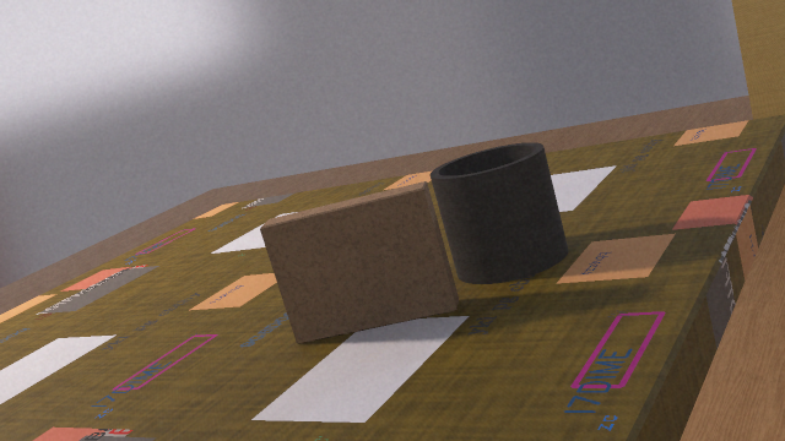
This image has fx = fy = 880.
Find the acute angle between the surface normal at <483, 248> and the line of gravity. 90 degrees.
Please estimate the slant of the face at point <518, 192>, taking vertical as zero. 0 degrees.
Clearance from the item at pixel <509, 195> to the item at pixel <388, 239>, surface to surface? 20 mm.
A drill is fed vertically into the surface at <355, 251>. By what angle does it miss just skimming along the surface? 0 degrees.
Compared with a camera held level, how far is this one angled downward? 13 degrees.
